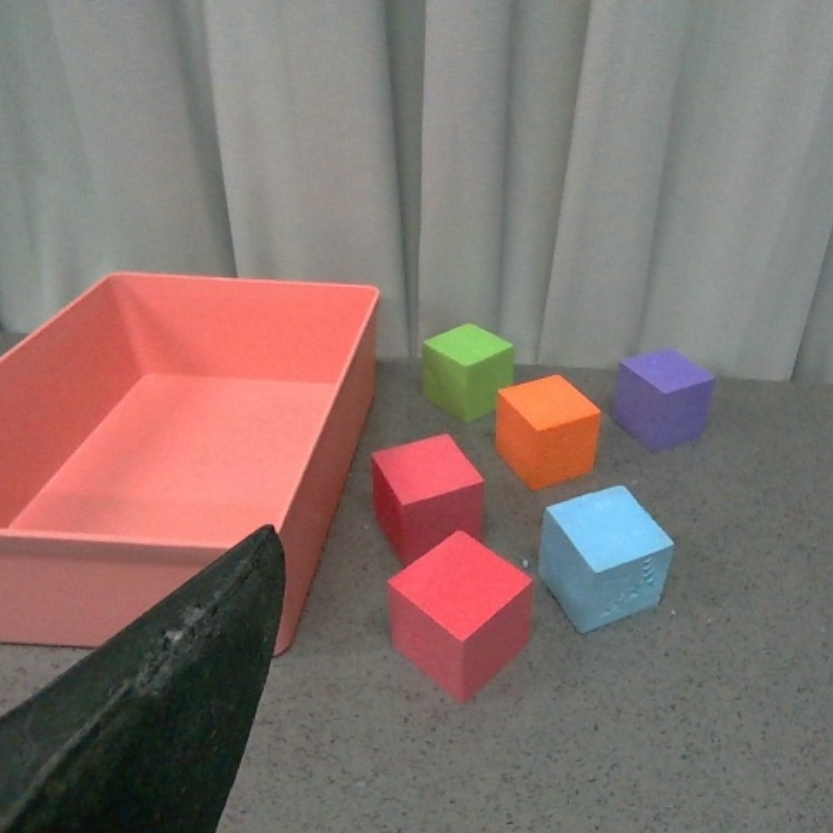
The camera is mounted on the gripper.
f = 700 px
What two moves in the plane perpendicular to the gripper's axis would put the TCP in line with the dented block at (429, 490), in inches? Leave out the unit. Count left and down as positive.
(2.3, 7.7)

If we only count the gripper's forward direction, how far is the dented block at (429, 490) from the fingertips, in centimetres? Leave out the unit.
29.3

